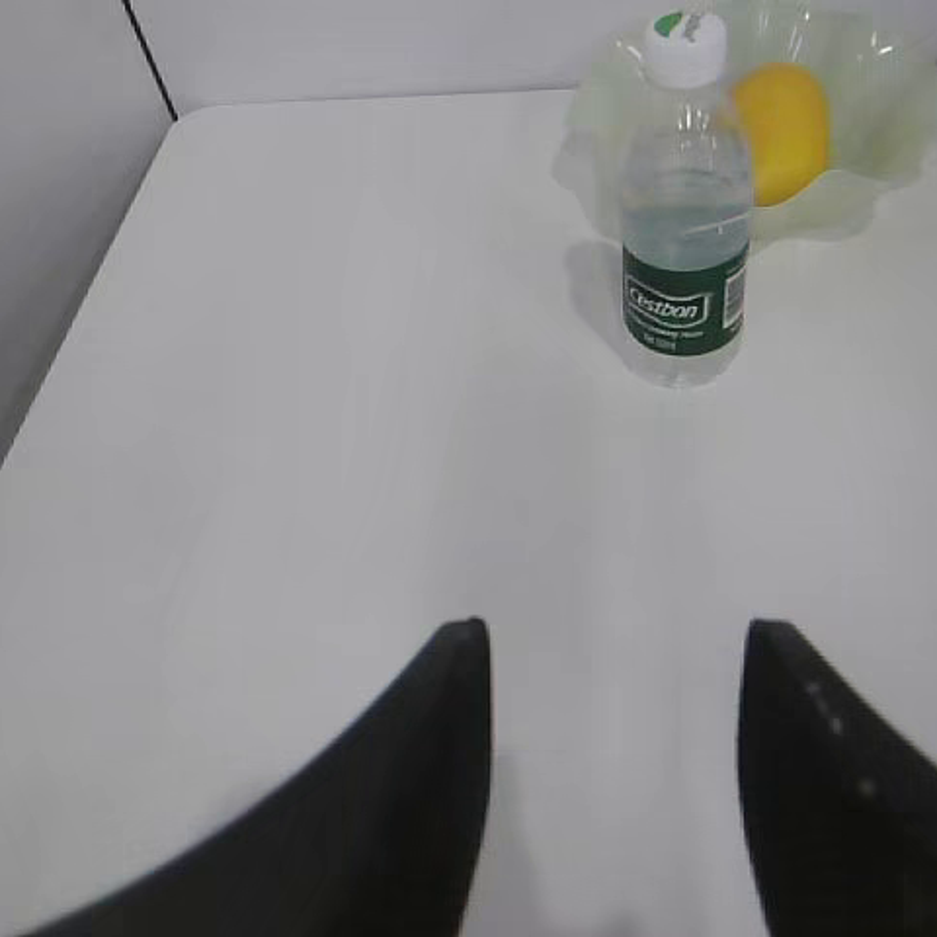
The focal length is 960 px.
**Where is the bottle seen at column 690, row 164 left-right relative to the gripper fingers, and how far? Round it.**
Should be 0.04 meters to the right.

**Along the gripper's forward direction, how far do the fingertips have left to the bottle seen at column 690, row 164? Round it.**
I'd say 0.30 meters.

